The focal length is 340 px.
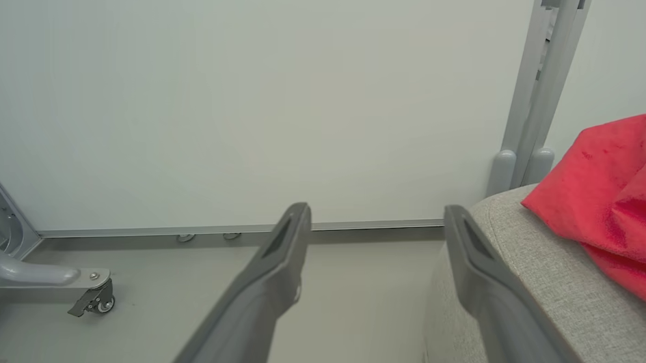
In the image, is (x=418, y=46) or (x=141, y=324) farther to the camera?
(x=141, y=324)

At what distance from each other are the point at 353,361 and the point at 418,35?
0.514 metres

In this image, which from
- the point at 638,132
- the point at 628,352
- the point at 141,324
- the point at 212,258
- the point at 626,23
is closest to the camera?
the point at 628,352

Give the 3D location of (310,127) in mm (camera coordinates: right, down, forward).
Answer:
(-20, -91, 575)

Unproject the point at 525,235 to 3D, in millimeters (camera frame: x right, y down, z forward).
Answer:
(170, 46, 262)

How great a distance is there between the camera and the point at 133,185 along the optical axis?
2.202 feet

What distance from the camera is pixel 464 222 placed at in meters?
0.094

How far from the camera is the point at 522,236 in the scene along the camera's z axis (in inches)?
10.38

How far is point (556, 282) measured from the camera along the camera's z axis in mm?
219

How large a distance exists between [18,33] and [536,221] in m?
0.728

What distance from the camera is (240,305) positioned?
0.247 ft

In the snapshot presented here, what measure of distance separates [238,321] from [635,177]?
0.865ft

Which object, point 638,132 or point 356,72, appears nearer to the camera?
point 638,132

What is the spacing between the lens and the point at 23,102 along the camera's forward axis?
1.931ft

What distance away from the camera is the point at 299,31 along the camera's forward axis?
49.1 cm

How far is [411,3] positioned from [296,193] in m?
0.379

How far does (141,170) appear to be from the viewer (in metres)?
0.651

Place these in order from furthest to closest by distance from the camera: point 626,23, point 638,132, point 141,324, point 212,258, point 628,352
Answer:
point 212,258 > point 141,324 > point 626,23 > point 638,132 > point 628,352

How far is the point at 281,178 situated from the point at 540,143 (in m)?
0.471

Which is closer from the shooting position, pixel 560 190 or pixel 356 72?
pixel 560 190

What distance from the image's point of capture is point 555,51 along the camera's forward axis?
469mm

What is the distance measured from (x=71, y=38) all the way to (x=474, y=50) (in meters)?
0.597

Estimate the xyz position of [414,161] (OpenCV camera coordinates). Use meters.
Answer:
(0.167, -0.036, 0.592)
